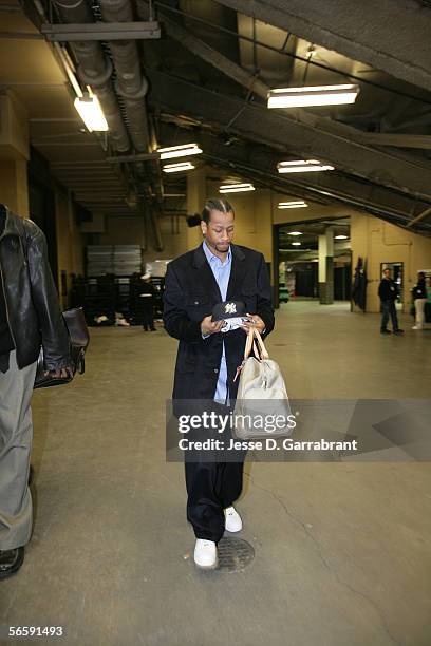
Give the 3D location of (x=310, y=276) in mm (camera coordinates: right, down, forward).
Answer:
(7225, -3592, 35312)

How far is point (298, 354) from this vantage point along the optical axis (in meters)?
7.40

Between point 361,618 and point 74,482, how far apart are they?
177cm

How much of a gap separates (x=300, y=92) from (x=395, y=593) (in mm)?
5935

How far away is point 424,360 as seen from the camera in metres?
6.66

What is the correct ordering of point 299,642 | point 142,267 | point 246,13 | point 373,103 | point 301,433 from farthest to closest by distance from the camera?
point 142,267
point 373,103
point 246,13
point 301,433
point 299,642

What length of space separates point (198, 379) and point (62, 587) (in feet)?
3.15

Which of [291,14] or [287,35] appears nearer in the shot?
[291,14]

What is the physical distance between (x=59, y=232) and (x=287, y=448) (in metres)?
10.6

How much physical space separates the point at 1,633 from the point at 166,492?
1160 millimetres

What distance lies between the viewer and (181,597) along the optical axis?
5.66ft

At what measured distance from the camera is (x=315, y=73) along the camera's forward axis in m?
7.70

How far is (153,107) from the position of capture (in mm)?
8430

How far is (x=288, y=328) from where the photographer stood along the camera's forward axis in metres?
11.4

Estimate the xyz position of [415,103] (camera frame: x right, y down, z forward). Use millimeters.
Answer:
(3676, -4025, 8484)

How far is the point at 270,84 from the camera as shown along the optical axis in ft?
26.3

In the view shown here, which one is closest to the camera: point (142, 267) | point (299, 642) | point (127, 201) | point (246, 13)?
point (299, 642)

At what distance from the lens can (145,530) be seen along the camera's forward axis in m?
2.21

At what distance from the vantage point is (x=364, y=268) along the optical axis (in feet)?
55.0

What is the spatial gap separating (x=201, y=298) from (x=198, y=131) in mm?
9885

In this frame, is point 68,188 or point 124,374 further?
point 68,188

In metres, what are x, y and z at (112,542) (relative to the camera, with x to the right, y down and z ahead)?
(-0.47, 1.00, 2.11)
